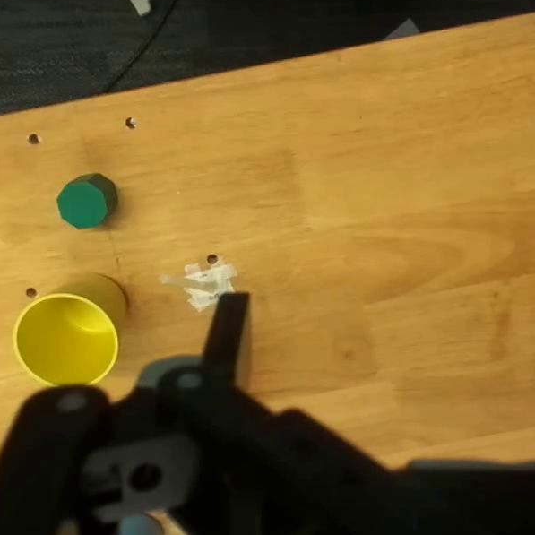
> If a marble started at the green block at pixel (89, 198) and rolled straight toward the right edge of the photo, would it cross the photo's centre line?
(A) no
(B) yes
B
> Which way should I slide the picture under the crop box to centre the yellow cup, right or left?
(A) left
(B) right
B
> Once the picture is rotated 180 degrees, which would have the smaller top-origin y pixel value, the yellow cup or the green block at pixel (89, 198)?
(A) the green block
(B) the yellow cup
B
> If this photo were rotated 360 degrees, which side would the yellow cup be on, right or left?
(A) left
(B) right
A
